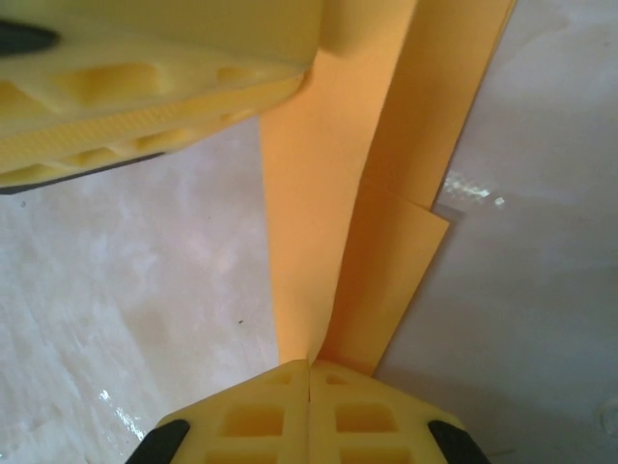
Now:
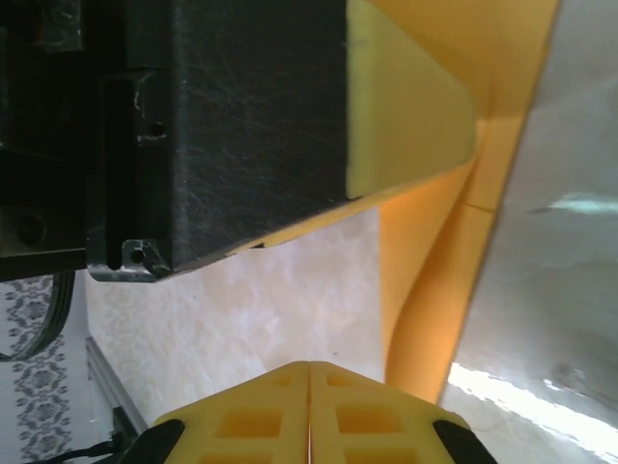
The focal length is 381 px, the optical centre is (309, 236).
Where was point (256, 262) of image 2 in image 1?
[133, 171]
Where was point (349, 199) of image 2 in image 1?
moved
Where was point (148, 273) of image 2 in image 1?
moved
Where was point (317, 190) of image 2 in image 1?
moved
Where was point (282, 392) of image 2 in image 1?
on the gripper
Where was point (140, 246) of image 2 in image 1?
out of view
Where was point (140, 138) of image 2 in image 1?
out of view
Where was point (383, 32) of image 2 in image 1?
out of view
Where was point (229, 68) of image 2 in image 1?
out of view
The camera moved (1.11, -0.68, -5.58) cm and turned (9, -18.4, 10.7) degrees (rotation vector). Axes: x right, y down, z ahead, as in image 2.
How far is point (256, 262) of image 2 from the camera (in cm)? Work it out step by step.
Match in image 1: (133, 171)
Lens distortion: small
Without the rotation = (133, 171) rotated by (-9, 18.4, -10.7) degrees = (264, 254)
Disparity in x = 264 - 256 = 8 px, too small to triangulate
Estimated depth ≈ 19.9 cm
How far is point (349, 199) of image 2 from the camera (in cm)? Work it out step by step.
Match in image 1: it moved, so can't triangulate
Estimated depth ≈ 5.6 cm
